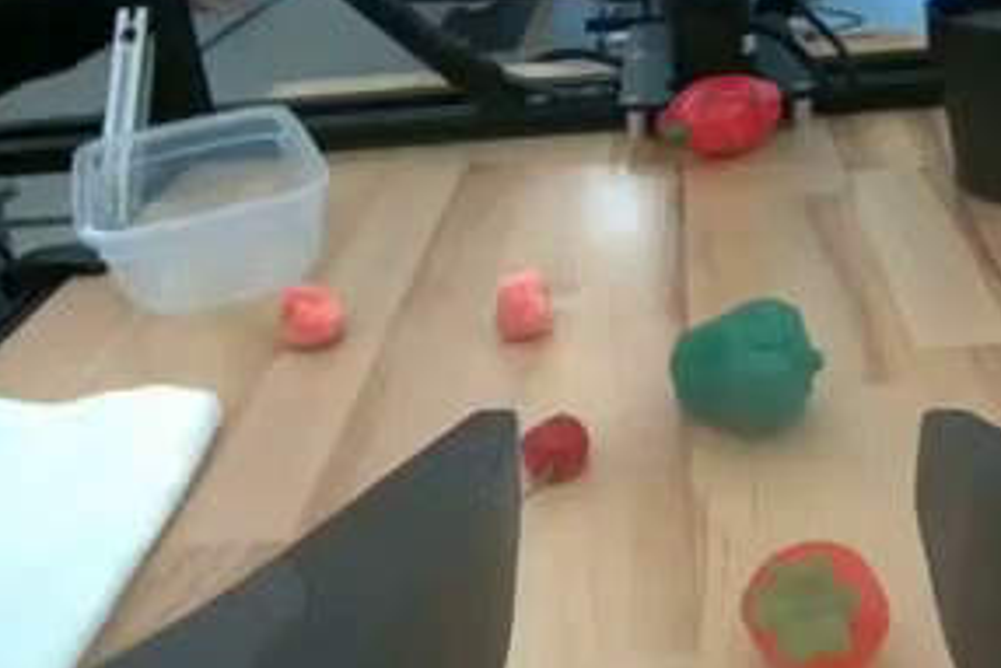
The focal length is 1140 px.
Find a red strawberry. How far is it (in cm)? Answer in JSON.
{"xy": [820, 613], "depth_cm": 29.9}
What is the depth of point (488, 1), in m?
1.18
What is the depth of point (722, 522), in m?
0.38
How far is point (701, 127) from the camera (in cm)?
67.9
